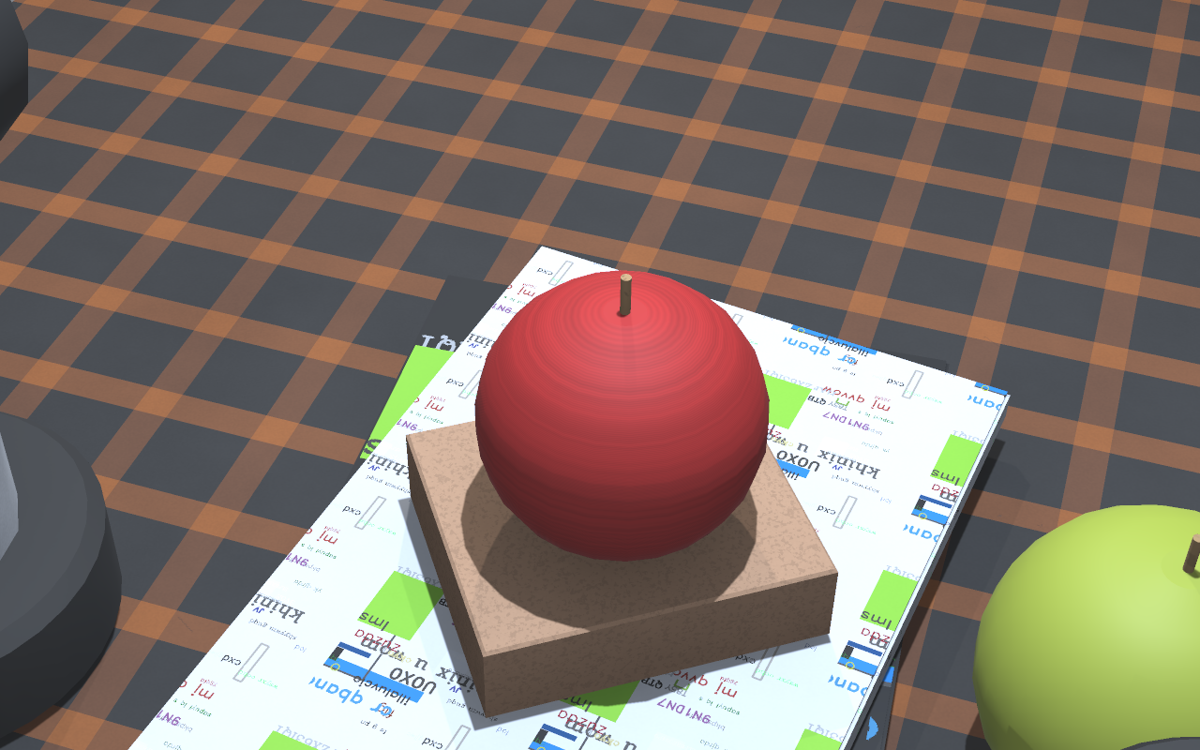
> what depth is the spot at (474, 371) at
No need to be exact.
~55 centimeters
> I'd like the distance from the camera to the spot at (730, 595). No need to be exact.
~45 centimeters
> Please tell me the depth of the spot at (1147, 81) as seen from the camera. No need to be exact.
~71 centimeters
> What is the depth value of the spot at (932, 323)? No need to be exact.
~60 centimeters
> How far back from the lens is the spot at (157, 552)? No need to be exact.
~52 centimeters
